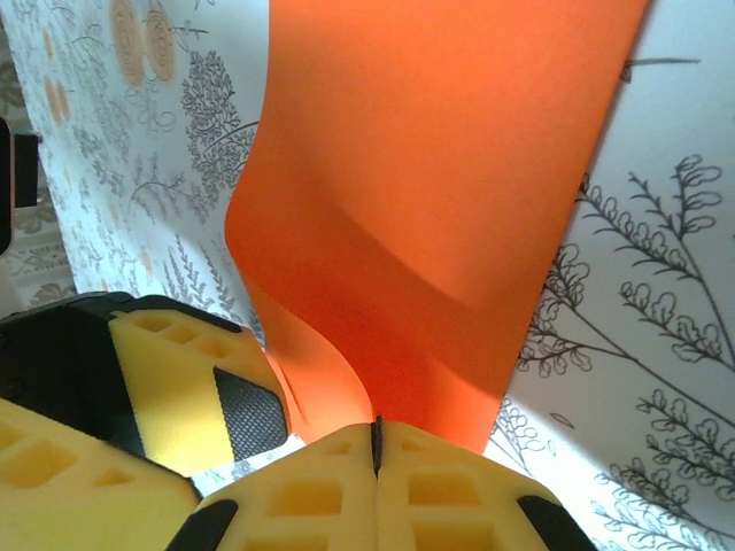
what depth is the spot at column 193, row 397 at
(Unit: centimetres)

12.8 cm

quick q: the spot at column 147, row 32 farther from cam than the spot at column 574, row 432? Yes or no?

Yes

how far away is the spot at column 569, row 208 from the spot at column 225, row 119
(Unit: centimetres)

12.6 cm

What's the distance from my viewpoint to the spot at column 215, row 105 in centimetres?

16.1 cm

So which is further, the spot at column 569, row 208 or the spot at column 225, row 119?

The spot at column 225, row 119

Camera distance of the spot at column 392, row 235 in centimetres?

11.1 cm

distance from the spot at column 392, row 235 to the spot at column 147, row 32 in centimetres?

15.7 cm

